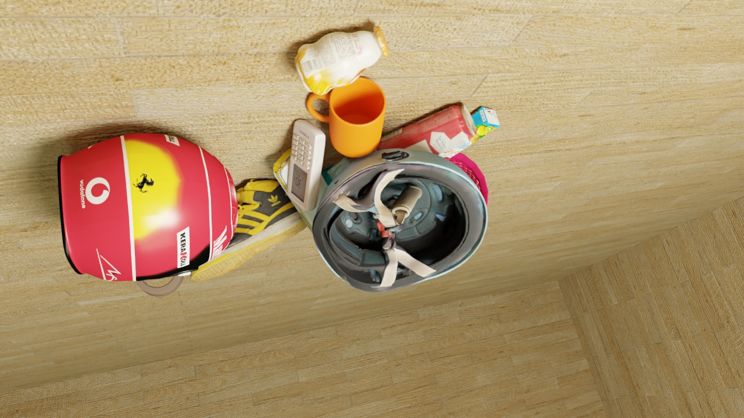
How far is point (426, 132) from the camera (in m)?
0.86
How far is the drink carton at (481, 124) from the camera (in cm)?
94.5
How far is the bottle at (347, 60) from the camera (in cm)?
63.5
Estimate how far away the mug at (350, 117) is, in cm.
76.2
